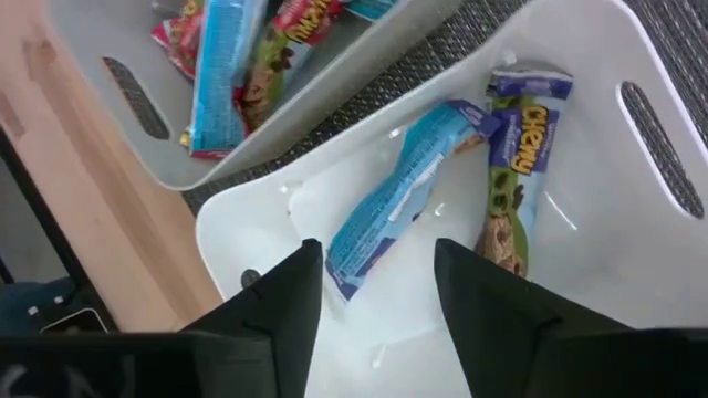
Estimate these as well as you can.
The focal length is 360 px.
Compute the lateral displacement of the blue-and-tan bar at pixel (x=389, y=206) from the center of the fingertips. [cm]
right 1.0 cm
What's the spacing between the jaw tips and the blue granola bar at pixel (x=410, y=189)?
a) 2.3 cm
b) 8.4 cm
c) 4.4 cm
b
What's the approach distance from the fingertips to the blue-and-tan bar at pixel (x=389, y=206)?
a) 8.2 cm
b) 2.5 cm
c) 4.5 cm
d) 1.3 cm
a
